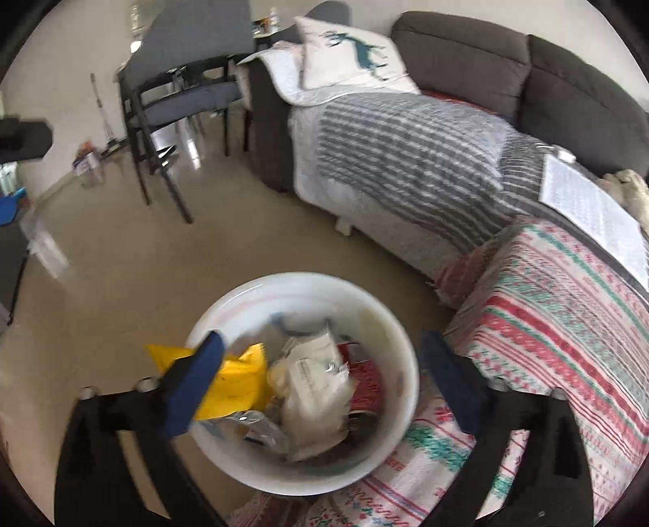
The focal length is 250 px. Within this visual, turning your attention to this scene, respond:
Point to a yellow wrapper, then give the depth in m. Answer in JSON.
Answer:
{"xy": [237, 379], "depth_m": 0.194}

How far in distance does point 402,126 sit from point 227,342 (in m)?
0.455

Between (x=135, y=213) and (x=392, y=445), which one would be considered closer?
(x=392, y=445)

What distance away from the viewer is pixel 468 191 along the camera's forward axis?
361 mm

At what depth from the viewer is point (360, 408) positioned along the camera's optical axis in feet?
0.599

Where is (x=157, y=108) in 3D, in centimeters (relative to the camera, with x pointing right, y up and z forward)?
(-54.6, 51.0, 55.5)

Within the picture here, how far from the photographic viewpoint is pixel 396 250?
1.857 ft

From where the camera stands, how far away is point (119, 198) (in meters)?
1.003

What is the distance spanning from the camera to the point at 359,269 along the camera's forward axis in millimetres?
623

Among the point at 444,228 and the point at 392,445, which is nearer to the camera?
the point at 392,445

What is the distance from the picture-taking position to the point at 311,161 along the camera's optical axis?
61.0cm

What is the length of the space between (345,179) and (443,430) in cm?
54.1

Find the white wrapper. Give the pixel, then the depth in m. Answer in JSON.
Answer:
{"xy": [316, 384], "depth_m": 0.193}

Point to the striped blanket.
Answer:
(568, 307)

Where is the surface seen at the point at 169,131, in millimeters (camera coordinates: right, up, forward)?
(-1462, 1259, 1765)

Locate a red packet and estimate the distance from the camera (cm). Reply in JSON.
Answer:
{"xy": [365, 377], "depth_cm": 20.6}

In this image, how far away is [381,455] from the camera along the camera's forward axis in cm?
12.7

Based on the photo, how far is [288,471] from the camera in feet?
0.462

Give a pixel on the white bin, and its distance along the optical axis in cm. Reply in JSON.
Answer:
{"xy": [400, 336], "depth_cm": 18.8}

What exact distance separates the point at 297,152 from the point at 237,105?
157.3 cm

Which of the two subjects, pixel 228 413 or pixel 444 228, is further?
pixel 444 228

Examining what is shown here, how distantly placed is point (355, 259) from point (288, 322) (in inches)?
15.79
